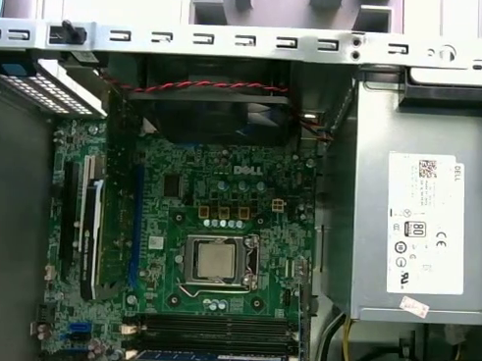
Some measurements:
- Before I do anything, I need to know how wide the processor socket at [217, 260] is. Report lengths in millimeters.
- 43 mm
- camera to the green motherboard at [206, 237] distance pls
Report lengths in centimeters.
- 35.2 cm
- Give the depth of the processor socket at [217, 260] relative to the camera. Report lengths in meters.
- 0.349 m
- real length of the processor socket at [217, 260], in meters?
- 0.066 m
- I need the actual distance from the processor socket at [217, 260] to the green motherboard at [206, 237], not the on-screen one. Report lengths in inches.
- 0.9 in
